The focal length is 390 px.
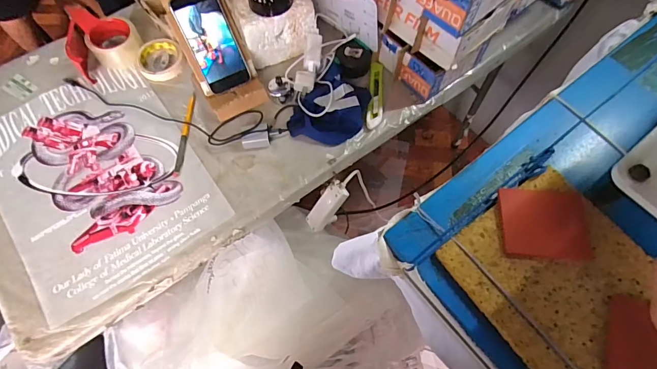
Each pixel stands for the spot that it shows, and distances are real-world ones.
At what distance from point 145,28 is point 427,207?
0.763m

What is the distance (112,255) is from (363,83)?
21.46 inches

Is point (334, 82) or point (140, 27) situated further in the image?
point (140, 27)

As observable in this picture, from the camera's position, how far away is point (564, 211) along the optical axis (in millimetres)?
428

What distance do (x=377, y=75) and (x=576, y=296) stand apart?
52.3 cm

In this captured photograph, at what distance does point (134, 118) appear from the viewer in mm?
751

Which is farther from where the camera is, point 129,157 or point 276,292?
point 276,292

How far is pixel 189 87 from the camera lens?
772mm

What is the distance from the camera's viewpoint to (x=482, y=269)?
408mm

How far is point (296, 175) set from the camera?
0.680 m

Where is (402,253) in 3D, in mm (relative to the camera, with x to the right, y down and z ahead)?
(83, 77, 432)

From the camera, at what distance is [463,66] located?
729 millimetres

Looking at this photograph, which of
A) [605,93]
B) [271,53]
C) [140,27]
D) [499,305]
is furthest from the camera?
[140,27]

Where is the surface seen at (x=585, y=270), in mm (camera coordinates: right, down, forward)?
(272, 91, 410)

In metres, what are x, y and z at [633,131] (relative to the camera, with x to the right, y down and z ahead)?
(0.398, -0.069, 0.505)

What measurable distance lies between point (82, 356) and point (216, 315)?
3.011 ft

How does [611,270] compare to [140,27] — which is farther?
[140,27]

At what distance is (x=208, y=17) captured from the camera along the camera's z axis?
0.673 m

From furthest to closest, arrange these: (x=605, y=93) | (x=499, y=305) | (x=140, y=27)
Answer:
(x=140, y=27) > (x=605, y=93) > (x=499, y=305)

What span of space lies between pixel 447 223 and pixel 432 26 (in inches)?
14.41

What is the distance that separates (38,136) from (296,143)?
0.494m

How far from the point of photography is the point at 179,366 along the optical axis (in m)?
0.619

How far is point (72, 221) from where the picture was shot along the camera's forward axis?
25.80 inches
